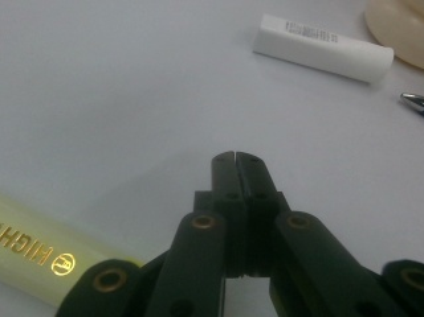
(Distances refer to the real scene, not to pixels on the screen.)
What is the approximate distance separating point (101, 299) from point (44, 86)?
0.475 feet

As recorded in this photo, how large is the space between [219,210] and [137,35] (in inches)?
6.25

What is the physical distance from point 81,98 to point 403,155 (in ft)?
0.63

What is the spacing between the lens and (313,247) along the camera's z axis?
6.3 centimetres

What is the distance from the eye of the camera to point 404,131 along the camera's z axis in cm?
18.6

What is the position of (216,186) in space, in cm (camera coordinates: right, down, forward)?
(0.1, 0.8, 8.5)

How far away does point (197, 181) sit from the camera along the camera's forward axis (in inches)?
5.62

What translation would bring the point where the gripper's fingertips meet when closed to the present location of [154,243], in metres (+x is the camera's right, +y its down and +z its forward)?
(-0.033, 0.029, 0.010)

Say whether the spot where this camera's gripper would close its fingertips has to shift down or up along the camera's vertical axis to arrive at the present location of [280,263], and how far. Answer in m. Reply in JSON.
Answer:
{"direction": "down", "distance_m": 0.019}

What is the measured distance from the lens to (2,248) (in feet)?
0.33

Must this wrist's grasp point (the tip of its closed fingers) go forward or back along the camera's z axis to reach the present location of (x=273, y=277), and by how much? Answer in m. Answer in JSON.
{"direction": "back", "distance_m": 0.037}

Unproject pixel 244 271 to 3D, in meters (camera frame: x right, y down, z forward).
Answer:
(0.009, 0.031, 0.080)

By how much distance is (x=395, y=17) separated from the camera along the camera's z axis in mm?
210

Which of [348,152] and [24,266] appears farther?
[348,152]

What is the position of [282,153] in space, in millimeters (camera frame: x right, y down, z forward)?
(39, -3, 160)

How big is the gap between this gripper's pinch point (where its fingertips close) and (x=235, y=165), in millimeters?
16

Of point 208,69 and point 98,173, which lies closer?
point 98,173

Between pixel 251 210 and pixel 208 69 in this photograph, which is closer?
pixel 251 210

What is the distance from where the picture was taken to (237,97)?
0.18 metres

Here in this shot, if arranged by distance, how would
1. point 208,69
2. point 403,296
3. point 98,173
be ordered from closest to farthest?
point 403,296 → point 98,173 → point 208,69

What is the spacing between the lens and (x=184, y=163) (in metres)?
0.15

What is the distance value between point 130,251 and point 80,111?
0.266 feet

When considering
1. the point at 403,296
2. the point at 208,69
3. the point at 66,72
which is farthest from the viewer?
the point at 208,69

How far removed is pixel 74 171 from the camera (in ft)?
0.44

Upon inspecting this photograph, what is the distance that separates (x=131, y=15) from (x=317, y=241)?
200mm

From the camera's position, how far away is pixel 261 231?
0.262 feet

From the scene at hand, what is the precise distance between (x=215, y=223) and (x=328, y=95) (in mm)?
154
